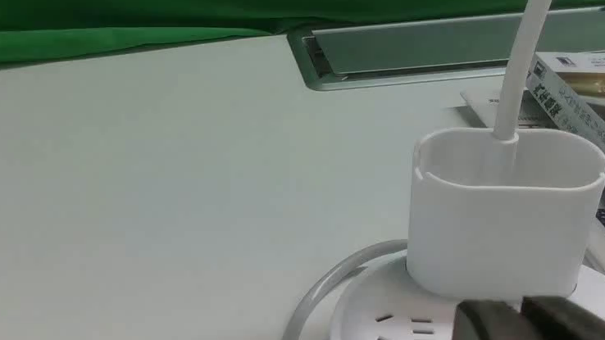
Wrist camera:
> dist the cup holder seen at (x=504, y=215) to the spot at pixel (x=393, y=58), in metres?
About 0.319 m.
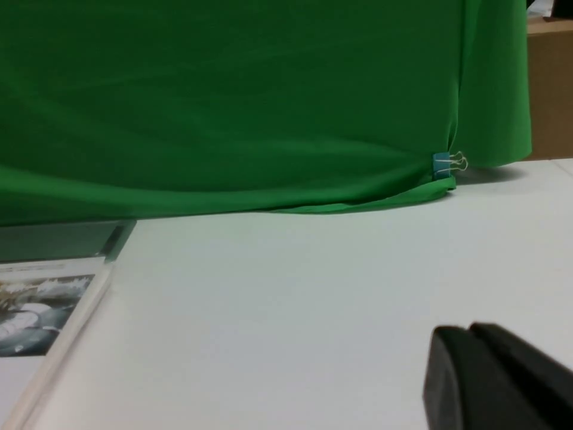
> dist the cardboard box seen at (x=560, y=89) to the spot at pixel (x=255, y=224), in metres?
About 0.402 m.
